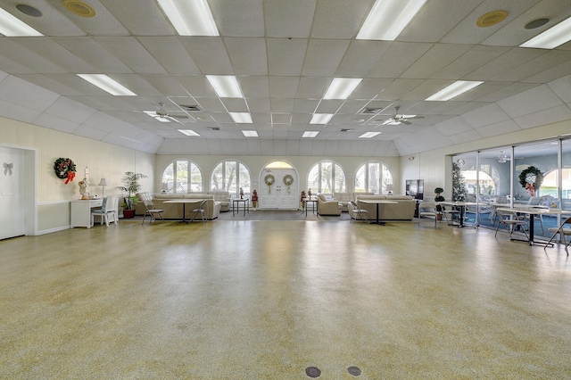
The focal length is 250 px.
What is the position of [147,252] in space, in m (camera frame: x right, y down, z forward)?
(-2.60, 1.19, 4.73)

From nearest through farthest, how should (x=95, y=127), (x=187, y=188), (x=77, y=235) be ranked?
1. (x=77, y=235)
2. (x=95, y=127)
3. (x=187, y=188)

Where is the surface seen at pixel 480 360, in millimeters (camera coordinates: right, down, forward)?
(1447, 1269, 1862)

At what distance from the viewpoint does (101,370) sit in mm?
1732

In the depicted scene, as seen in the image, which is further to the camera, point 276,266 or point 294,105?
point 294,105

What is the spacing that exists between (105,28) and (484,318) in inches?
222

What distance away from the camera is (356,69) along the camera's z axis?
4492 millimetres

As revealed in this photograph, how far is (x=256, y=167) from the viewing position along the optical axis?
12.9m

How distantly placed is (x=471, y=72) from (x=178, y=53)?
5.17 m

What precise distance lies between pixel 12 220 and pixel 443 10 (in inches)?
367

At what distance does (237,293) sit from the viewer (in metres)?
3.00

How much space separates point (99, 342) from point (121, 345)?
202 mm

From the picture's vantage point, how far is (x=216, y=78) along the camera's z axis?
16.6ft

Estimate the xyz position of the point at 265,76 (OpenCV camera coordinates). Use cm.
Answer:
(-39, -220, 486)

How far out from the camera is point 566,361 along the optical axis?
186 cm

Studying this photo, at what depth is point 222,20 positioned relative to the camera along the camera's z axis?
10.4 feet

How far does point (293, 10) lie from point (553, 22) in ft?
10.8

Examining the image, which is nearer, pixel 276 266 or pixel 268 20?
pixel 268 20

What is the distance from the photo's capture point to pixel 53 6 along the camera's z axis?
2.95 metres

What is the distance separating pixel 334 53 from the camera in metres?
3.96

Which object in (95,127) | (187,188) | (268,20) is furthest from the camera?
(187,188)

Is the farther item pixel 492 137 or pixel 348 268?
pixel 492 137

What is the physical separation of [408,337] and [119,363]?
2263 mm
